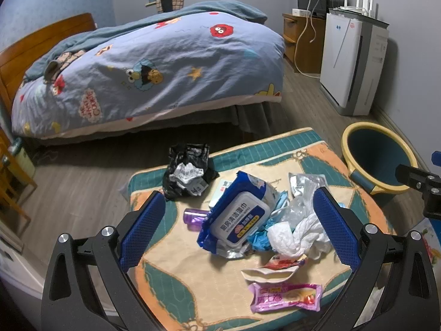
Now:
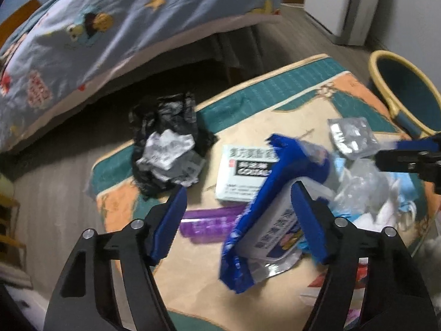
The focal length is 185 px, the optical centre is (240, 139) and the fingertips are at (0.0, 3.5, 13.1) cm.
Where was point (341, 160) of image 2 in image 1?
[285, 195]
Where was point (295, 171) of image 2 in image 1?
[243, 188]
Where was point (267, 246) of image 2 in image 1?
[227, 230]
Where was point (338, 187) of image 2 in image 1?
[276, 207]
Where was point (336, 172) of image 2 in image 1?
[279, 200]
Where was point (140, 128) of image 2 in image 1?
[174, 158]
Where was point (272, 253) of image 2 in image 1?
[230, 237]
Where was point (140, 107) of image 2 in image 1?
[176, 147]
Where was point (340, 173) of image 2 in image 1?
[282, 202]
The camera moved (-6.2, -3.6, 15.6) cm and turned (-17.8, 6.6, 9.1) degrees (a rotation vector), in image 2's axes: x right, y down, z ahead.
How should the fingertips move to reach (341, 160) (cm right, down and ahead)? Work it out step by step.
Same point in image 1: (285, 195)
Lens distortion: too large to triangulate
Depth ~ 18.0 cm
Right of the camera ~ 11.0 cm
Down from the camera ~ 2.2 cm
From the fingertips = (right, down, depth) - fingertips = (11.0, 2.2, 18.0) - (0.0, 3.5, 13.1) = (11.0, -1.3, 4.9) cm
Is that point where the fingertips would close? no
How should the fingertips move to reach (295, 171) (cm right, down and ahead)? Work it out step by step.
Same point in image 1: (243, 188)
Lens distortion: small
Corrected for the turn = (243, 188) rotated by (17.8, -6.6, -9.1) degrees = (225, 130)
Shift in x = 225 - 295 = -70 px
Pixels from centre = 225 - 240 = -15 px
Depth = (focal length * move right - pixels from centre * move ahead) / shift = (185 * (-6.2) - (-15) * 15.6) / (-70) = (-1147 - (-234)) / (-70) = -913 / (-70) = 13.0 cm
Right of the camera ~ 4.1 cm
Down from the camera ~ 2.3 cm
From the fingertips = (right, down, depth) - fingertips = (4.1, 2.3, 13.0) - (0.0, 3.5, 13.1) = (4.1, -1.2, -0.1) cm
Is that point where the fingertips would close? maybe
